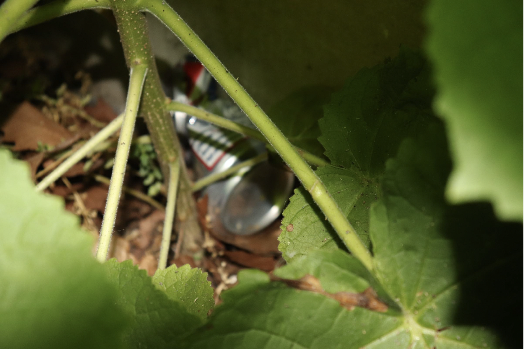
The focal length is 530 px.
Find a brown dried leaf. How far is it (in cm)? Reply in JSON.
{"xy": [251, 260], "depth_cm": 33.4}
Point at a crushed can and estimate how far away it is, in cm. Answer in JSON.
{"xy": [224, 153], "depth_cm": 34.5}
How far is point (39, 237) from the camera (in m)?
0.137
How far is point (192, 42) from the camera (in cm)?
19.0
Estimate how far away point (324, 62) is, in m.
0.290
